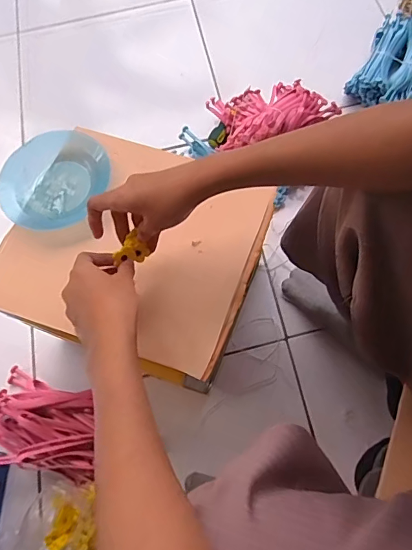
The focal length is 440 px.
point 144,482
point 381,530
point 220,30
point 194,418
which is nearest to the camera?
point 144,482

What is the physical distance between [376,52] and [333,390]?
61.9 centimetres

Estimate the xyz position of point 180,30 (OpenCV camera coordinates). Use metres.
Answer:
(-0.060, -0.581, 0.988)

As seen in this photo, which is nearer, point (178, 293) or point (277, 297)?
point (178, 293)

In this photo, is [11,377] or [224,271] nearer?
[224,271]

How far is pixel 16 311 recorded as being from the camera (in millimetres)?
508

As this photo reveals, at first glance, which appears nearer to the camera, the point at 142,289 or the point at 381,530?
the point at 381,530

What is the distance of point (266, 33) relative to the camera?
3.412ft

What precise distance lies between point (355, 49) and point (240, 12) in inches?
12.21

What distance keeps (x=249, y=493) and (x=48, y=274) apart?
335 mm

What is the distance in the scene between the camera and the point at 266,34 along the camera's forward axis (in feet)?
3.42

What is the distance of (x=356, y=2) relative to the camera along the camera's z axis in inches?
36.01

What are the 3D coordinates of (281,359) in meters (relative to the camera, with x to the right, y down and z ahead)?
(0.118, 0.127, 0.683)

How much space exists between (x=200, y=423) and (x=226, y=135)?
0.48 m

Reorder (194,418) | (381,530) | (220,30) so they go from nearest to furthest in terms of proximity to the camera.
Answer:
(381,530)
(194,418)
(220,30)

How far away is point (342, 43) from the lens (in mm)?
1030

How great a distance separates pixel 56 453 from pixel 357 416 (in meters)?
0.43

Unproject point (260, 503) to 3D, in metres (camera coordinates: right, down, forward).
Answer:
(0.037, 0.145, 0.297)

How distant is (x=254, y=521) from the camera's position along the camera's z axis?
27.7 cm

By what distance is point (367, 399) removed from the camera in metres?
0.66

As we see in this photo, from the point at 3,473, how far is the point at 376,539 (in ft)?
1.78

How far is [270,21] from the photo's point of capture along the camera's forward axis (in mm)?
1007

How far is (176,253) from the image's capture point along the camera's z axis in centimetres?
49.8
